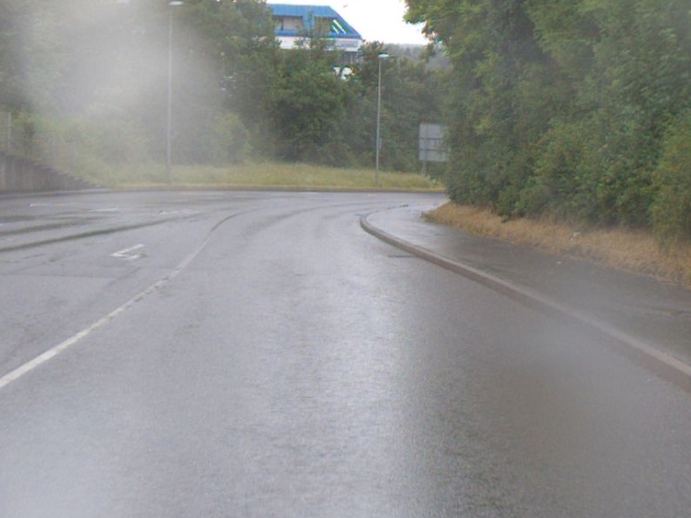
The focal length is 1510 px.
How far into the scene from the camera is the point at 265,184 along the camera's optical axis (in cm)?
7651

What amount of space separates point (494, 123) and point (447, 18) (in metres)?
7.64

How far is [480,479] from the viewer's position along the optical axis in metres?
7.44

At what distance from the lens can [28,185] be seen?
50304mm

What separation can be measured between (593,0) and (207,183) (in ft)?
147

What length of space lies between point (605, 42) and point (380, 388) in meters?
18.3

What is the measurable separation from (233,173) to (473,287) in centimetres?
5713

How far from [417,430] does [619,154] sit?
16948 millimetres

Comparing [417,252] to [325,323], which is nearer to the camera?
[325,323]

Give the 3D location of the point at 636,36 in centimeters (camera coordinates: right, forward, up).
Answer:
(524, 2689, 382)

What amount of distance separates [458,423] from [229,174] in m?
66.6

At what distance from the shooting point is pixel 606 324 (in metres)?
13.8

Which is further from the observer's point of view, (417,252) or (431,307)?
(417,252)

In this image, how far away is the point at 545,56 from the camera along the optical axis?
35.5m

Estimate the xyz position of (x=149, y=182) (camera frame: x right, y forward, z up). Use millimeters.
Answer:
(-8513, 65723, 3193)

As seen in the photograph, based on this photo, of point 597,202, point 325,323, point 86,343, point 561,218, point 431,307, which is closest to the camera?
point 86,343

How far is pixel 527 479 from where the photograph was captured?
7.38 m

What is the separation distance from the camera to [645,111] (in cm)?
2340

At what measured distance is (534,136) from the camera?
33256 millimetres

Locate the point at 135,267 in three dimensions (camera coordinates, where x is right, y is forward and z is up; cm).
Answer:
(-294, 2130, -11)

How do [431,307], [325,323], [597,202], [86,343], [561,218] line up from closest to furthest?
[86,343] < [325,323] < [431,307] < [597,202] < [561,218]

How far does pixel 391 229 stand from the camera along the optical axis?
115ft

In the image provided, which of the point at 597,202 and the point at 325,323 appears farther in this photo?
the point at 597,202
